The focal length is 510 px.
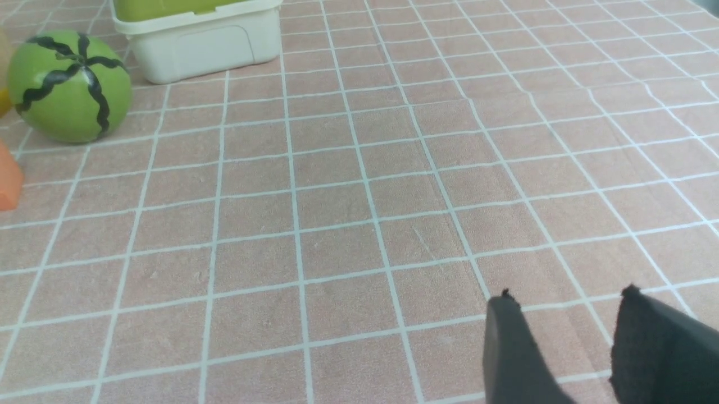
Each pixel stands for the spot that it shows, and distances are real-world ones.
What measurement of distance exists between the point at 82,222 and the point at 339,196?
0.552ft

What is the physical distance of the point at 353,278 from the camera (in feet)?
0.917

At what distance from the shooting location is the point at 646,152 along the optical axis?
34.6 centimetres

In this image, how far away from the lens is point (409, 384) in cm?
22.9

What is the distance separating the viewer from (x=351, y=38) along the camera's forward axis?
20.54 inches

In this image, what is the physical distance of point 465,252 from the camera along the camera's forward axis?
287 mm

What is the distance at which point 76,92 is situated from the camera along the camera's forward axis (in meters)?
0.354

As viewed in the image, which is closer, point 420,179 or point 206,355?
point 206,355

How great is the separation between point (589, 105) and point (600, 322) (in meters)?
0.210

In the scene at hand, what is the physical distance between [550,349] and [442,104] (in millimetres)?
231

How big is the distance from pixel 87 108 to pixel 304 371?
25.8 cm

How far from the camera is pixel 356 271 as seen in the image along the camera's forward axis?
0.282 metres

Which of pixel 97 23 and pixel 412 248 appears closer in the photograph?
pixel 412 248

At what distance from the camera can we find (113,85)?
372 mm

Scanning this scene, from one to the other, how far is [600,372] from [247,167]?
257 millimetres

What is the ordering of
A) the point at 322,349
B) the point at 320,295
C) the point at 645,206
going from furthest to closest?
1. the point at 645,206
2. the point at 320,295
3. the point at 322,349

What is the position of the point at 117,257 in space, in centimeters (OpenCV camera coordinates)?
(-15.1, 2.8, 30.5)

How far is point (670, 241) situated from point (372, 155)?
0.193 m

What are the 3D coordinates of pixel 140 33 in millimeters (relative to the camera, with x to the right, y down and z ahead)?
(-185, -143, 412)

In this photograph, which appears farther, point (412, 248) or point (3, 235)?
point (3, 235)

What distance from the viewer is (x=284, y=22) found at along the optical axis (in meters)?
0.569

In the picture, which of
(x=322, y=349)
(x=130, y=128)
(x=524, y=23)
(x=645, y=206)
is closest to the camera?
(x=322, y=349)

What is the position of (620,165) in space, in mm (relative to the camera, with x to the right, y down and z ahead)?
(164, -30, 337)
